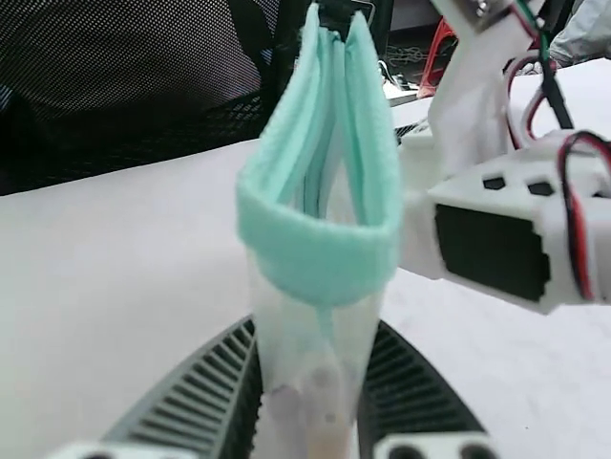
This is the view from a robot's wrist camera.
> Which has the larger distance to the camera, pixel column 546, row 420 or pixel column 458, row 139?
pixel column 546, row 420
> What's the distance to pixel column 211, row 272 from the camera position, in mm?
312 mm
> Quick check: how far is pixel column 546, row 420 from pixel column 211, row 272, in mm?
225 mm
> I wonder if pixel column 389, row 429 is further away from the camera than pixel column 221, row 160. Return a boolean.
false
